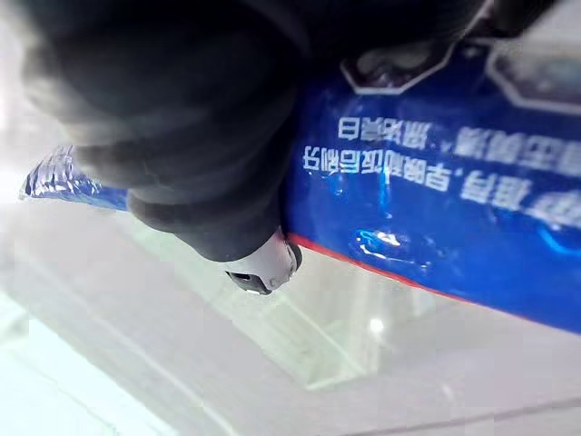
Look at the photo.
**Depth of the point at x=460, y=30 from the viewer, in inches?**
2.6 inches

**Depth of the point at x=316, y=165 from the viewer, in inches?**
2.7 inches

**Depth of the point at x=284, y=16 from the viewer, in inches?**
2.1 inches

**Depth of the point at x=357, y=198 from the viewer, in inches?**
2.6 inches

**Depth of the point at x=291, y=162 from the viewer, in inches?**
2.9 inches

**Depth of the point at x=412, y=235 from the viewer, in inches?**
2.5 inches

